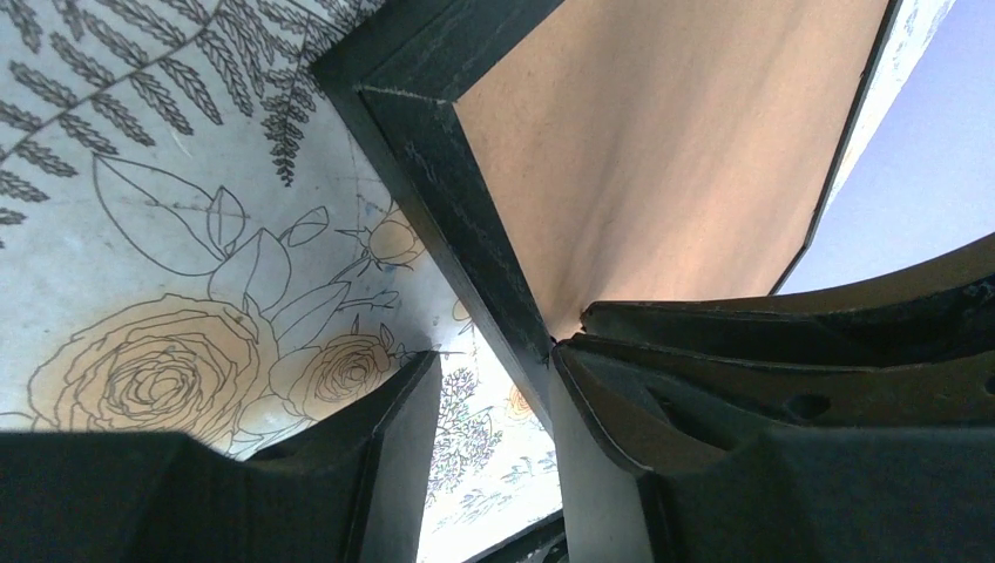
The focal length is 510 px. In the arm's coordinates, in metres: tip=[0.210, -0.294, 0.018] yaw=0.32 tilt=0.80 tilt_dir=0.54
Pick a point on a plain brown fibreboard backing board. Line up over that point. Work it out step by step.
Plain brown fibreboard backing board: at (654, 117)
Where the gripper would land: (474, 336)
Gap right in the picture ≈ 0.075 m
Gap up in the picture ≈ 0.048 m
Picture right, in the arm's axes = (cos(yaw), sin(yaw)) = (cos(0.32), sin(0.32)) = (0.949, 0.315)
Picture up, in the arm's axes = (-sin(yaw), cos(yaw)) = (-0.315, 0.949)
Move = gap right · picture right + gap up · picture up = 0.075 · (0.949, 0.315) + 0.048 · (-0.315, 0.949) = (0.056, 0.069) m
New position = tip + move = (0.210, -0.294) + (0.056, 0.069) = (0.266, -0.225) m
Distance to move = √(0.056² + 0.069²) = 0.089 m
Already lined up (within 0.02 m)? 0.089 ≥ 0.02, so no
